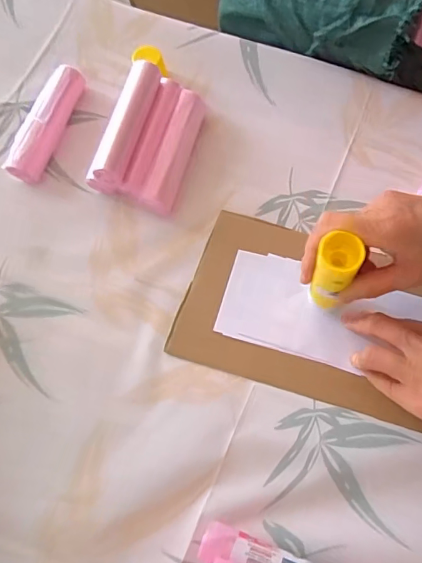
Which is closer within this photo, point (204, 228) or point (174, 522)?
point (174, 522)

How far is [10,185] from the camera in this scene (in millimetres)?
475

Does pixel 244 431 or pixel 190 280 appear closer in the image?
pixel 244 431

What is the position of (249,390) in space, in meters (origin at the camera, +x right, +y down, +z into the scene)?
(0.033, 0.089, 0.374)

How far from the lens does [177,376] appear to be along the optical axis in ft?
1.274

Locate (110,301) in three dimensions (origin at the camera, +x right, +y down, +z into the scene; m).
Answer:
(-0.084, 0.018, 0.422)

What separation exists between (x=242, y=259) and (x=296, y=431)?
0.506 feet

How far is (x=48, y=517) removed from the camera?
1.190ft

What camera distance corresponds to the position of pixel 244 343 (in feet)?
1.269

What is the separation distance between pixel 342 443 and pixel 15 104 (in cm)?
45.2

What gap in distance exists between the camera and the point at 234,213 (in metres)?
0.434

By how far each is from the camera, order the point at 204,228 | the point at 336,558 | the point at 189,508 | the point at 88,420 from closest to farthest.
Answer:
the point at 336,558
the point at 189,508
the point at 88,420
the point at 204,228

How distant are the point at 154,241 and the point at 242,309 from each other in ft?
0.347

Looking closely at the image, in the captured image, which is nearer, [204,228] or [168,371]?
[168,371]

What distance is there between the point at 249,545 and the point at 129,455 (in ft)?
0.380

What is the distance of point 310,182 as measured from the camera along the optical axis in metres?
0.434

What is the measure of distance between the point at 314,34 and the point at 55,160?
0.275m

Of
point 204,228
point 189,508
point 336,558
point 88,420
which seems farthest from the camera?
point 204,228

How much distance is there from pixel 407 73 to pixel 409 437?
33.2 cm

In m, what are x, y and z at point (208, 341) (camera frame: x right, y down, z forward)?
(0.000, 0.051, 0.393)

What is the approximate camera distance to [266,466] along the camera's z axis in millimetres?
351

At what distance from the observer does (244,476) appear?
352mm

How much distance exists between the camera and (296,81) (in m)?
0.468
